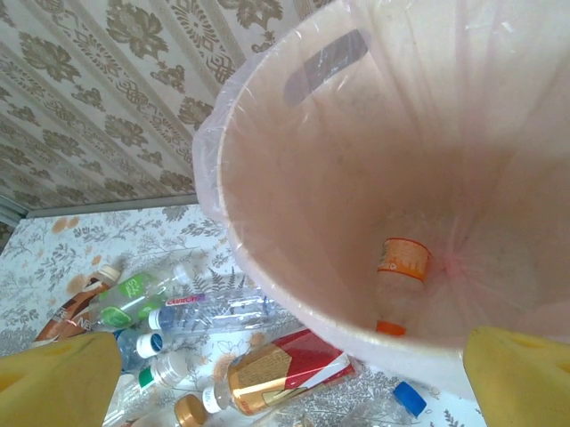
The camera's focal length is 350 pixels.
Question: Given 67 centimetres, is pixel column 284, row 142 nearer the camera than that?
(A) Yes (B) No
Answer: A

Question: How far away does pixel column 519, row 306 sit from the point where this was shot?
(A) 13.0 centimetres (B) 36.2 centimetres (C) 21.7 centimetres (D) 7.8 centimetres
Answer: B

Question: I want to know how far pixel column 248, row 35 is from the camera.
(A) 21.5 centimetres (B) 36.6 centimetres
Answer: B

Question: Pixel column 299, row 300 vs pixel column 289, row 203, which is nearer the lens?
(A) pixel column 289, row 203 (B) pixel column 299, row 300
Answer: B

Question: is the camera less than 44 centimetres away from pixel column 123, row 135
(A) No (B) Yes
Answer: A

